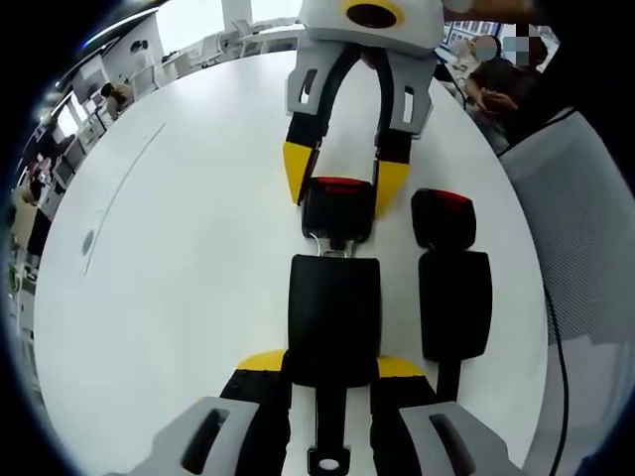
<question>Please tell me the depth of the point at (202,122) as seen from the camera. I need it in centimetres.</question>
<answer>22.4 cm</answer>
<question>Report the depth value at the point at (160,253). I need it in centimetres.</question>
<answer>15.0 cm</answer>
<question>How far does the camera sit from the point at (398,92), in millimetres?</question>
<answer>105 mm</answer>
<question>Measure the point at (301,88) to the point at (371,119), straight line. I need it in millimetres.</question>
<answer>141 mm</answer>
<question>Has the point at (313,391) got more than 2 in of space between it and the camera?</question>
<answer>yes</answer>
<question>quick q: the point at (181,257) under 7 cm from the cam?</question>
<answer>no</answer>
